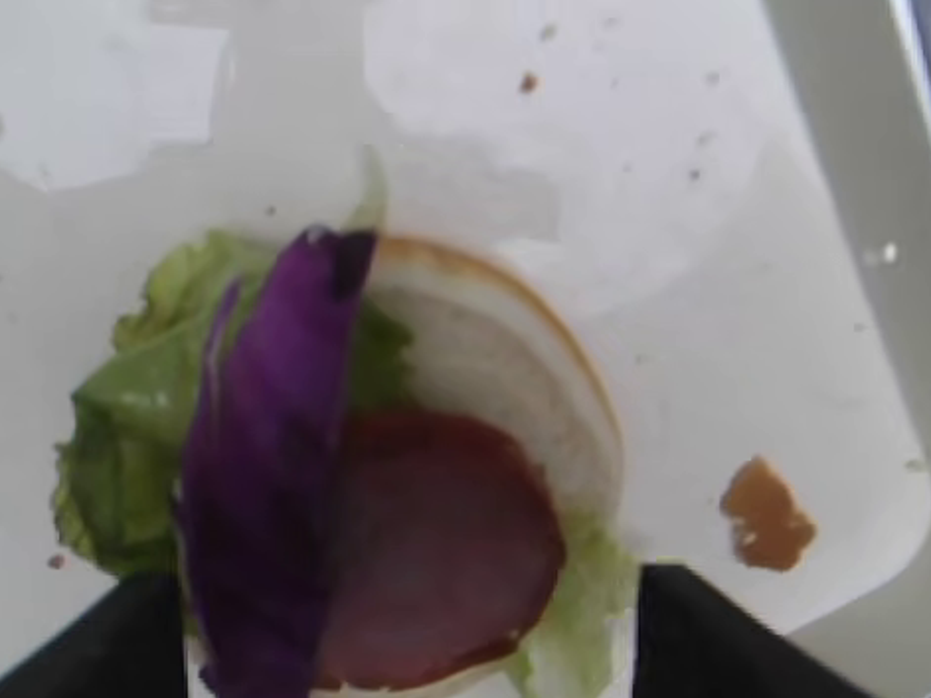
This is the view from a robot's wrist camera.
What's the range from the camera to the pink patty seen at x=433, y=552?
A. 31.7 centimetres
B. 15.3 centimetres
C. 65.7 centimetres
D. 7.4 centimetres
B
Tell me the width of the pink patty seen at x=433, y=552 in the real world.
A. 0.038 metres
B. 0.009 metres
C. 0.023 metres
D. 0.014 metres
A
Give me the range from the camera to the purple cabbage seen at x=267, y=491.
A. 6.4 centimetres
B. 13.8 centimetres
B
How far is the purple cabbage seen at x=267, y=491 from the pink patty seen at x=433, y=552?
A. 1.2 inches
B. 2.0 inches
A
